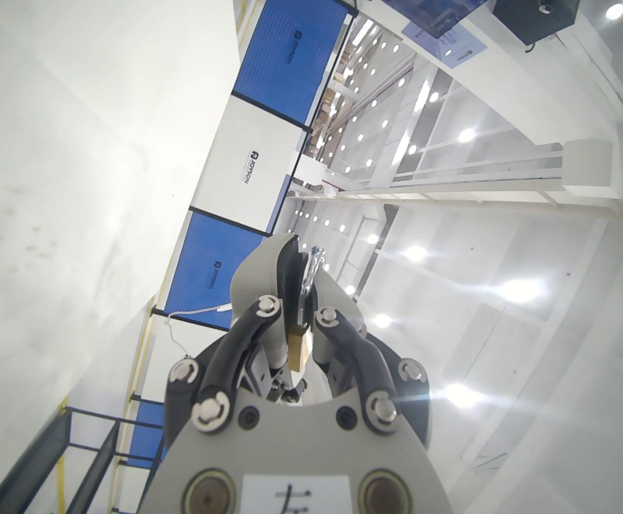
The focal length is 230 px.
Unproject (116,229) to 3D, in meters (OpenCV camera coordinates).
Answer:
(-0.219, -0.033, 0.265)

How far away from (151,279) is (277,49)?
10.090 feet

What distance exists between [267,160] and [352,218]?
8.728 m

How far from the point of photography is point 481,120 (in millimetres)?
6935

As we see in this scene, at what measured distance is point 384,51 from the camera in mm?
10442

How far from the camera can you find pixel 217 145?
2710 millimetres

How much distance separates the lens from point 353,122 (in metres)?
11.888

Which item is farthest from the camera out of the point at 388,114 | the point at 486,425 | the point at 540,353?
the point at 388,114

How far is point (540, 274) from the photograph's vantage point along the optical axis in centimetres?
521.9

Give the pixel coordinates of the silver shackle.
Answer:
(312,271)

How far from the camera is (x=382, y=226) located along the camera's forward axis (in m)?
9.895

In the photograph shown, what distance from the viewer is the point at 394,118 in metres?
9.769

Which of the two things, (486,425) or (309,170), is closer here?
(486,425)

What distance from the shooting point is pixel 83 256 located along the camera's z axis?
220 mm

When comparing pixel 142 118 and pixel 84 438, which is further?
pixel 84 438

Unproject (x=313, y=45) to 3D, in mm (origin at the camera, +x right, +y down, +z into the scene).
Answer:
(125, -2394, 2520)

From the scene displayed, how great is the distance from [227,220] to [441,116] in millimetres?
9465

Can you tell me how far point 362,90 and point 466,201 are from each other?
7925 mm
